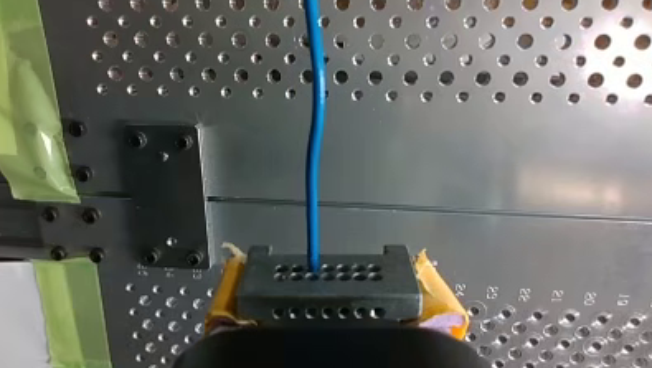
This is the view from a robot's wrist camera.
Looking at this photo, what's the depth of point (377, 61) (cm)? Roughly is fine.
Approximately 29 centimeters.
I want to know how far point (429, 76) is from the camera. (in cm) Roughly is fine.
Approximately 29 centimeters.
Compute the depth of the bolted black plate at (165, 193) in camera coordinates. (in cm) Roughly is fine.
Approximately 33 centimeters.
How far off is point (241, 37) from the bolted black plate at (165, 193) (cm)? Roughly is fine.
Approximately 11 centimeters.
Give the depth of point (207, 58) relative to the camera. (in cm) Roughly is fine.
Approximately 30 centimeters.
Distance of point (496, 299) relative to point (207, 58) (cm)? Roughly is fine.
Approximately 24 centimeters.
